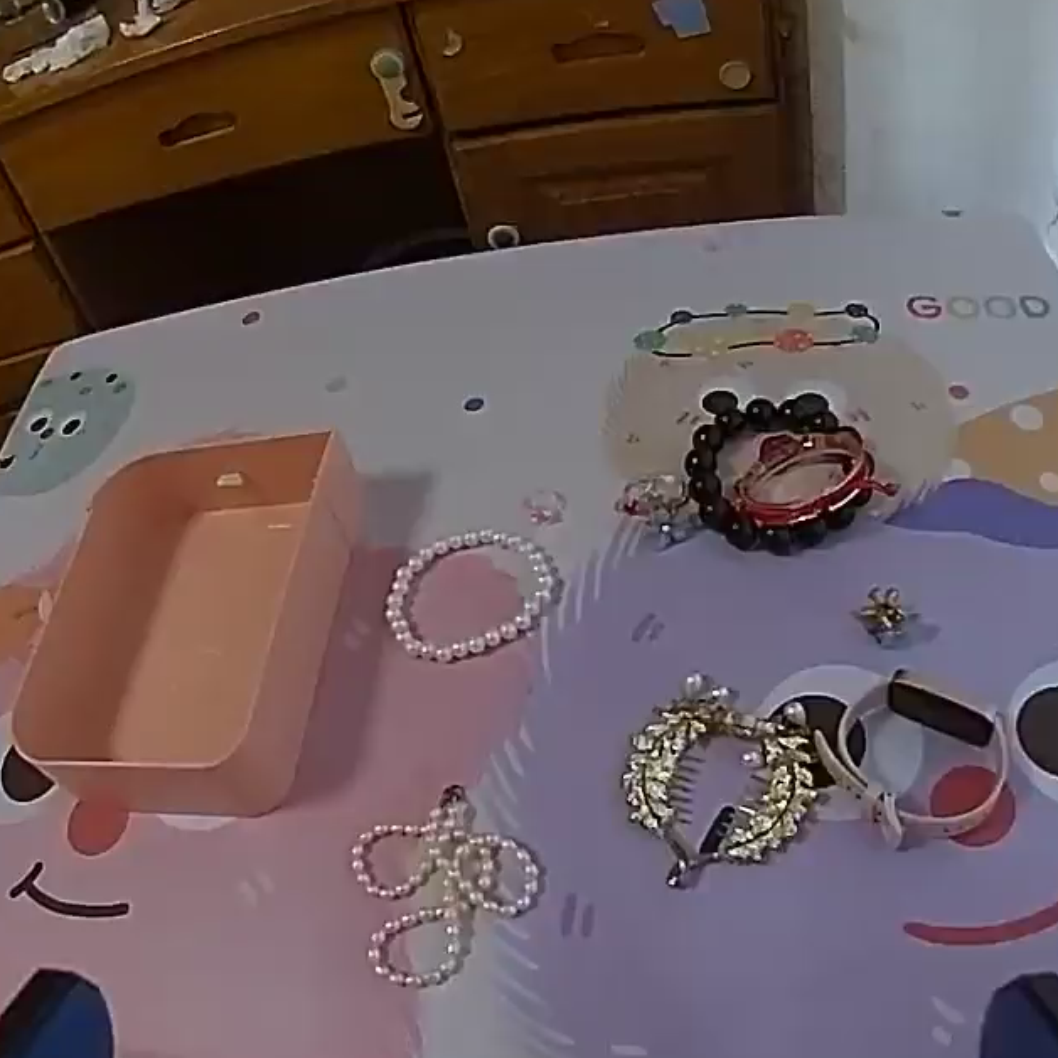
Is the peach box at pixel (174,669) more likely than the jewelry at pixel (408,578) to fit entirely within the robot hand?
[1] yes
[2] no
[2] no

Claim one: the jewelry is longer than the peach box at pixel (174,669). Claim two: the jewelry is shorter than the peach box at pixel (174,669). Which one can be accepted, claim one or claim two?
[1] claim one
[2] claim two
[2] claim two

